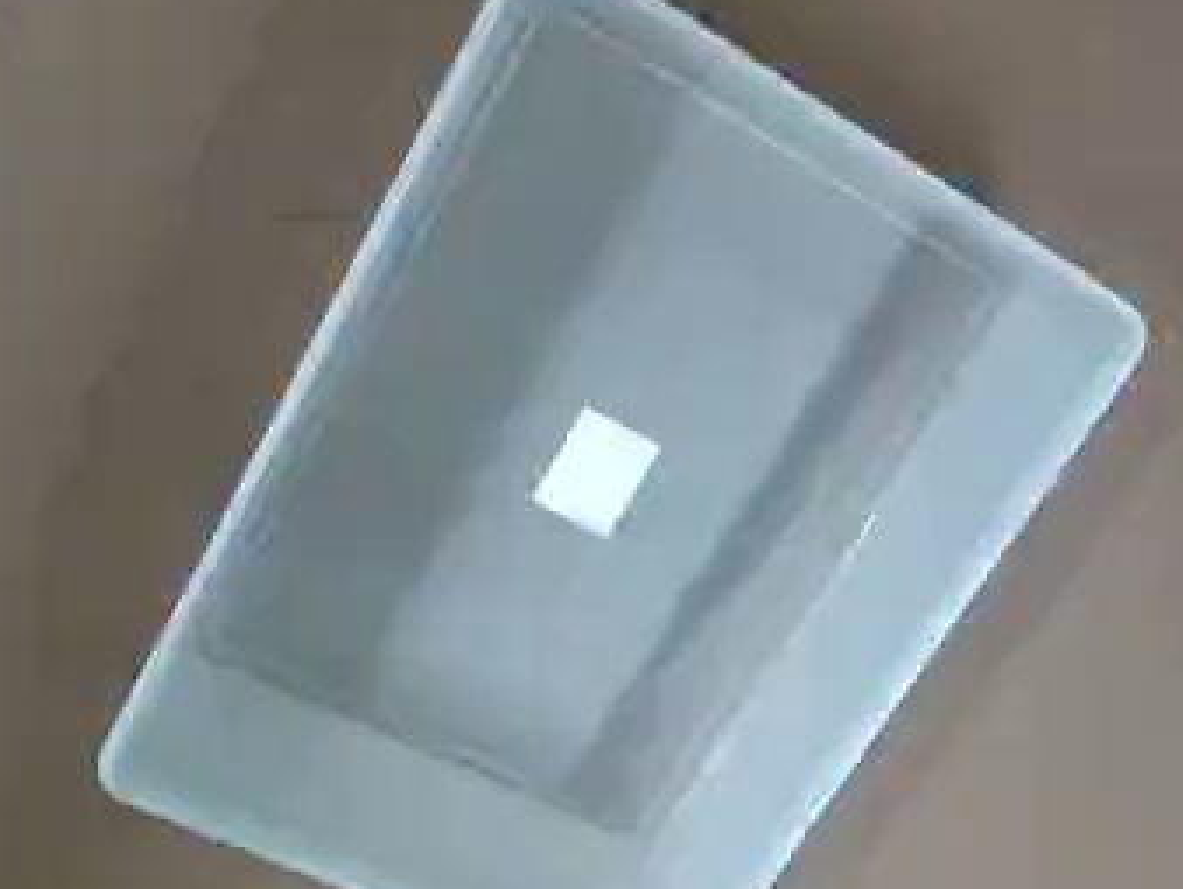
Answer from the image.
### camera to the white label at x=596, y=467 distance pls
That's 55.5 centimetres.

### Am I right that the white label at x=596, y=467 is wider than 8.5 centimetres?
no

